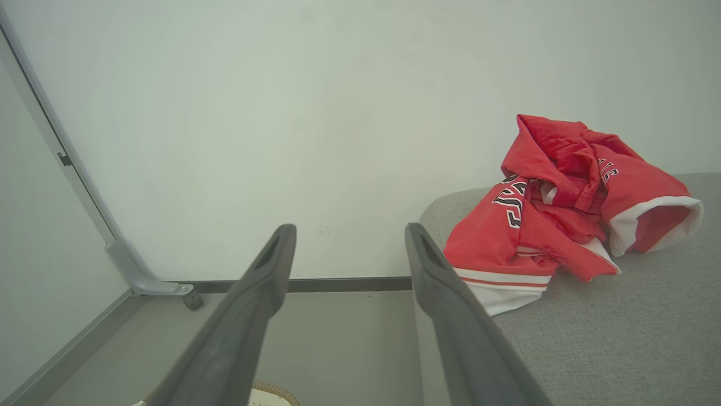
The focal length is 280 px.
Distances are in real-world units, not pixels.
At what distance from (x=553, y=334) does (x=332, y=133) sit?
0.525m

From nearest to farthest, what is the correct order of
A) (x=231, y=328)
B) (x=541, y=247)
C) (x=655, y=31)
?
(x=231, y=328)
(x=541, y=247)
(x=655, y=31)

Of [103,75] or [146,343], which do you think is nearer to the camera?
[103,75]

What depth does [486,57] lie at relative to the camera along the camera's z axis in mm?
504

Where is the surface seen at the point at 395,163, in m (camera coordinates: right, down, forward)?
(0.078, -0.136, 0.628)

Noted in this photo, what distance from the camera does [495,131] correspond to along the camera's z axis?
1.857 feet

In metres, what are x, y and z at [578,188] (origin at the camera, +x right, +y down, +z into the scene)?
(0.242, -0.039, 0.303)

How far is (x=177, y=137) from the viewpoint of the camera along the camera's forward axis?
2.163ft

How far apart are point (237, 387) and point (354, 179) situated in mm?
614

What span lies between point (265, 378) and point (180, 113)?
63.8 cm

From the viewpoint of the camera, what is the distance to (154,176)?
2.371ft

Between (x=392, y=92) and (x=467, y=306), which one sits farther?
(x=392, y=92)

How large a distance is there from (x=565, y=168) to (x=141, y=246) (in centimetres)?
107.5

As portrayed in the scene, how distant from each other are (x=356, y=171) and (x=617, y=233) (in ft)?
1.578

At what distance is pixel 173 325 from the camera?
81.0cm

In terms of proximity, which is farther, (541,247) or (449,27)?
(449,27)

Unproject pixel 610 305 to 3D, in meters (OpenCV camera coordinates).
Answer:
(0.241, 0.080, 0.259)

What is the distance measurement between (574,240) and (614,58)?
1.391ft

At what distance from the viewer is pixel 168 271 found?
2.935 ft

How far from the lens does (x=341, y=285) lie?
828 millimetres

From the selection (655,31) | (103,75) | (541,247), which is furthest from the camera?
(103,75)

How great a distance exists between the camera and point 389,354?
2.113 feet

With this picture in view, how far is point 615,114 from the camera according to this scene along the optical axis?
51.6 cm
